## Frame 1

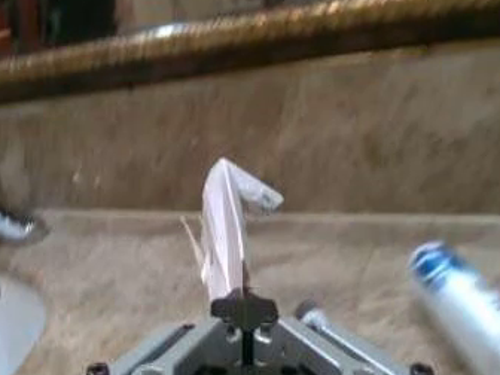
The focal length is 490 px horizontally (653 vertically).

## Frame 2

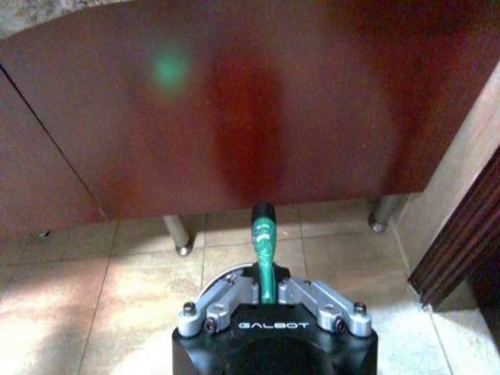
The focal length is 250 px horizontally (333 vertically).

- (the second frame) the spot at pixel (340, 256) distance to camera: 775 millimetres
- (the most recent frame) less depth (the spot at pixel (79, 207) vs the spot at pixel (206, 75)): the spot at pixel (206, 75)
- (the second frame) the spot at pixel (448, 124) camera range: 508 millimetres
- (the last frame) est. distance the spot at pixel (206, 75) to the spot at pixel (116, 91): 154 millimetres
